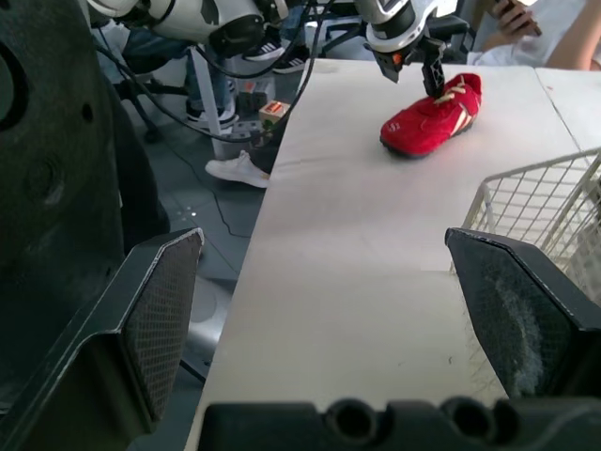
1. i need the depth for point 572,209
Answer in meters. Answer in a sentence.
I'd say 0.263 m.
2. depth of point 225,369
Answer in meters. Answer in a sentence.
I'd say 0.291 m.
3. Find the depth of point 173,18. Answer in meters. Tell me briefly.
0.325 m or so.
